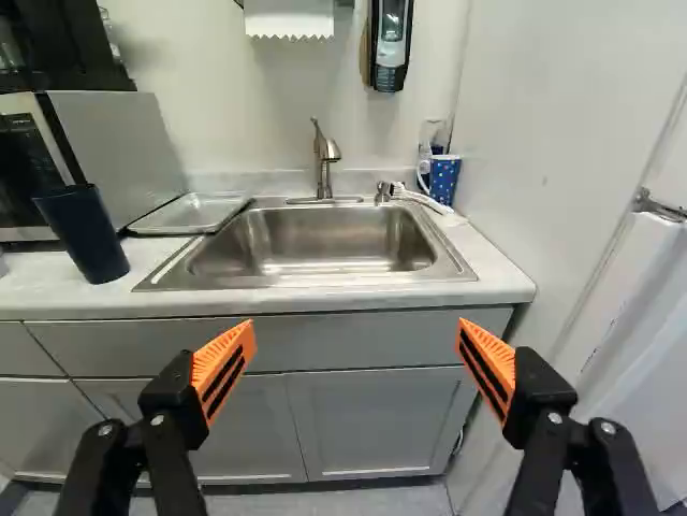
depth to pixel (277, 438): 60.6 cm
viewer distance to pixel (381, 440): 65.1 cm
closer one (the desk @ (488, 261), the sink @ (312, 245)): the desk
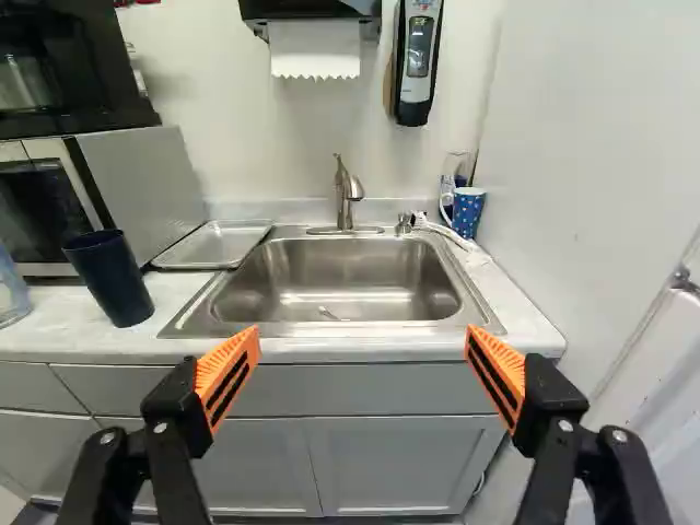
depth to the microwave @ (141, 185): 60.5 cm
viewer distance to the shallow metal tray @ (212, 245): 74.9 cm
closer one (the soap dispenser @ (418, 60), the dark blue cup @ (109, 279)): the dark blue cup
